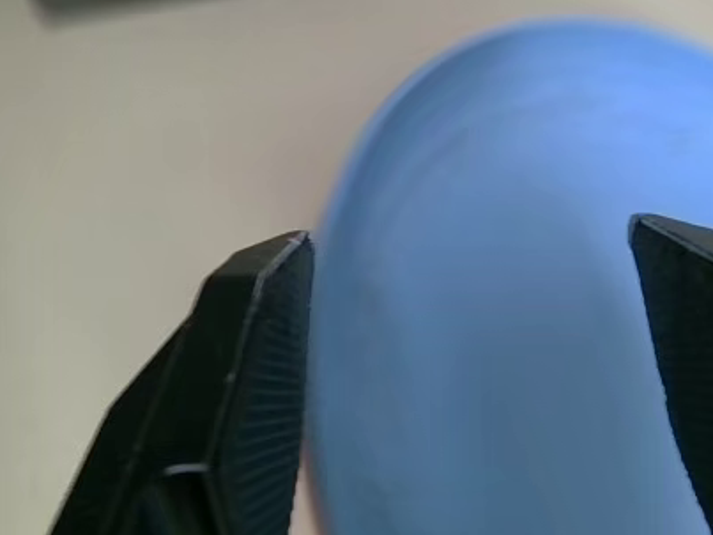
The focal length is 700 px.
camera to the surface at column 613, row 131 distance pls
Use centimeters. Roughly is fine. 20 centimeters
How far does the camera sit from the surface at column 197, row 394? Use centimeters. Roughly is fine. 7 centimeters
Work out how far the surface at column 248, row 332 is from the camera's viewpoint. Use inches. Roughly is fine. 3 inches
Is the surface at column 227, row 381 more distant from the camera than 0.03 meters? Yes
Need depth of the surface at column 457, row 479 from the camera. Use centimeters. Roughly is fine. 14 centimeters
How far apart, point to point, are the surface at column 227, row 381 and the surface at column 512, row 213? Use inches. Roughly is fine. 5 inches
